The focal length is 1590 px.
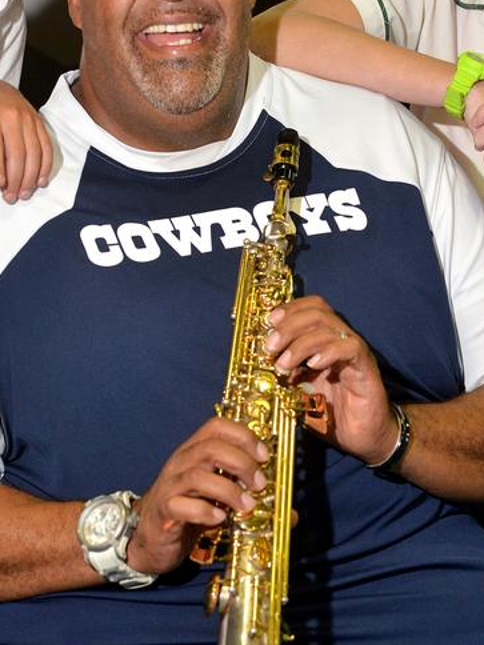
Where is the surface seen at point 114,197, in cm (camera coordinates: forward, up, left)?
(227, 18, 18)

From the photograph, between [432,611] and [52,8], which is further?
[52,8]

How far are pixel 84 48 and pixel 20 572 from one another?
0.79m

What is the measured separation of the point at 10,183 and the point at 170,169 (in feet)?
0.82

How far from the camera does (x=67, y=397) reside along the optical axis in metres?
2.18

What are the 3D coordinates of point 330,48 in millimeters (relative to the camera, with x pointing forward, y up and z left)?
(2463, 426, -137)

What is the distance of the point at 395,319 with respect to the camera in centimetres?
227

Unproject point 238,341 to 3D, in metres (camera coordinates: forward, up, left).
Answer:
(2.12, -0.03, 0.01)

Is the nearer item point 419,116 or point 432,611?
point 432,611

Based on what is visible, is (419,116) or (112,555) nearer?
(112,555)

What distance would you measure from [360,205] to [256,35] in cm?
40

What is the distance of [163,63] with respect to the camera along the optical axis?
2.28 metres

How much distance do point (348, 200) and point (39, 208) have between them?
446mm

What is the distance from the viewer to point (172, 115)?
2.30 m

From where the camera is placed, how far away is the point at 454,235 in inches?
92.6

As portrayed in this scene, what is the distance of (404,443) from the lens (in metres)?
2.13

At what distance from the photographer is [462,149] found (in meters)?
2.63

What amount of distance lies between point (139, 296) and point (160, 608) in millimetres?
423

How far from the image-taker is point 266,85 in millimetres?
2424

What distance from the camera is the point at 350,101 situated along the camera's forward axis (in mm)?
2407

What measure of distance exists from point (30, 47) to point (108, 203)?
82 centimetres
